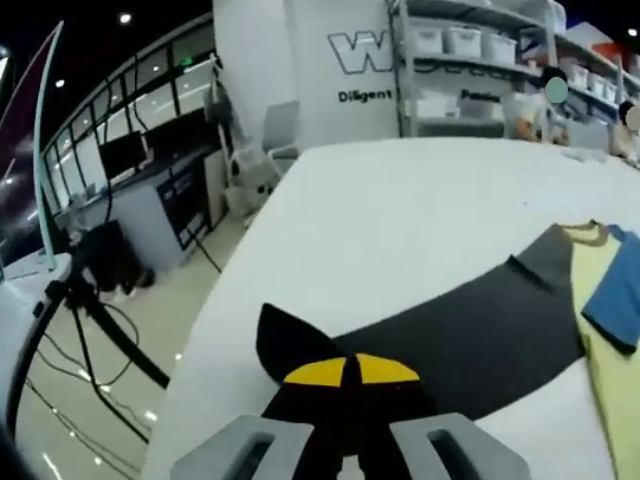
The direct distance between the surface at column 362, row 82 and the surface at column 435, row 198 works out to 2251 mm.
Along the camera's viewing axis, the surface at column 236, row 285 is 292 mm out.
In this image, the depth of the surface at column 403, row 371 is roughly 85 mm.
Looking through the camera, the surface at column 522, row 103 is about 1455 mm away.
